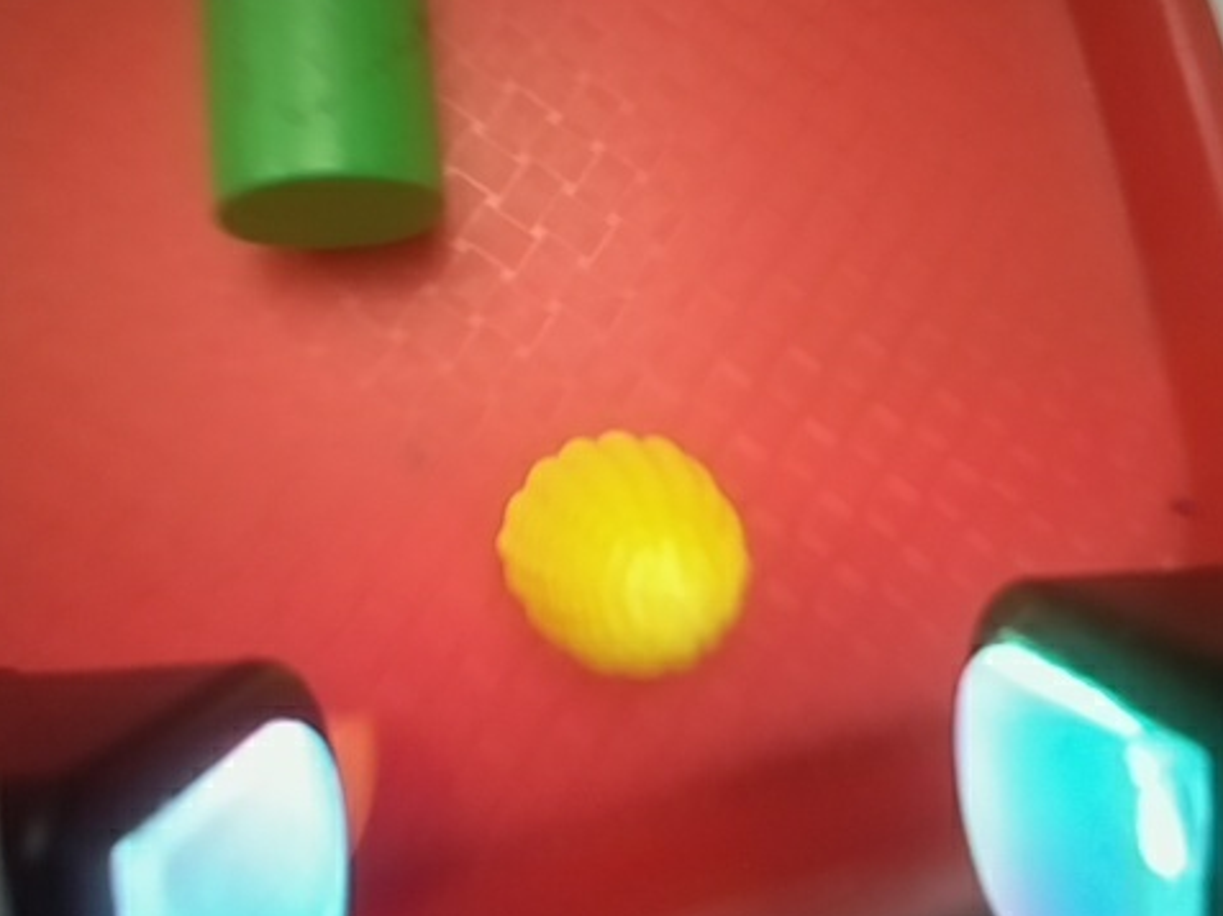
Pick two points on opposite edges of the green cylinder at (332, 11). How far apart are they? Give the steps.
True size ≈ 2.8 cm
Edge pixels: (202, 19), (428, 6)
Size in the image = sqrt((428 - 202)^2 + (19 - 6)^2) = 226 px
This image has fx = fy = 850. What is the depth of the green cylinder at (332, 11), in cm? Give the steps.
Depth = focal length * true size / size in the image = 850 * 2.8 / 226 = 10.5 cm
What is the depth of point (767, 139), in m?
0.137
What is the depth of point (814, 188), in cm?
13.7
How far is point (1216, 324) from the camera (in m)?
0.141
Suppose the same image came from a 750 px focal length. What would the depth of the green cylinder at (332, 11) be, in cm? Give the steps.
Depth = focal length * true size / size in the image = 750 * 2.8 / 226 = 9.3 cm
